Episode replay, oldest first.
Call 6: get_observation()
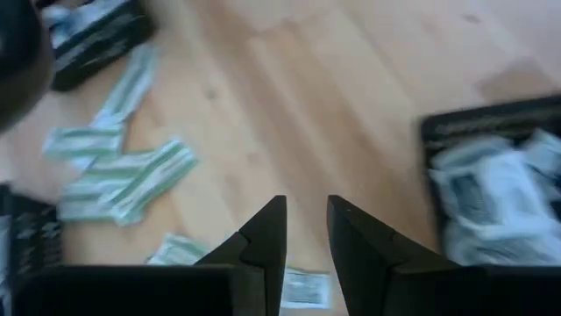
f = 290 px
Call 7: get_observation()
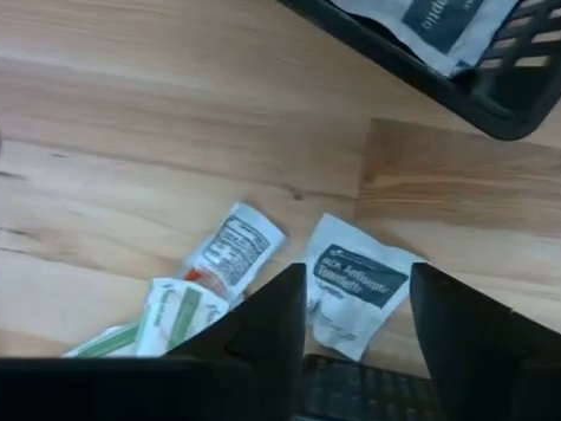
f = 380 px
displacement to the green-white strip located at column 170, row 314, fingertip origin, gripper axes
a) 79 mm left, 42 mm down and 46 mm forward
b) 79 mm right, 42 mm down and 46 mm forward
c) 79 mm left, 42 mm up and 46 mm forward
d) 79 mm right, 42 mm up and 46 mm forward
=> a
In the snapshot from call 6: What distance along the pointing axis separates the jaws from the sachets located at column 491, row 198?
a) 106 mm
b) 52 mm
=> b
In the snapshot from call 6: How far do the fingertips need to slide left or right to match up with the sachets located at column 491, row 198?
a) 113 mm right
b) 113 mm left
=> a
